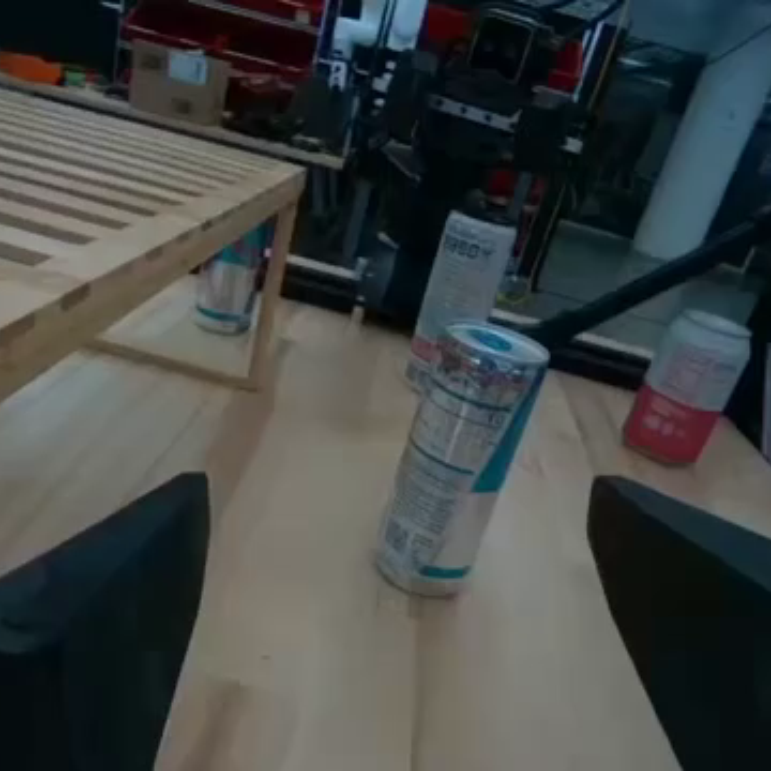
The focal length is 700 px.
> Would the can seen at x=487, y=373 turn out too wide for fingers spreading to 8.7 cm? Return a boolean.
False
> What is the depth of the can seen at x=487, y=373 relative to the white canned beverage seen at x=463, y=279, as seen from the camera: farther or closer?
Closer
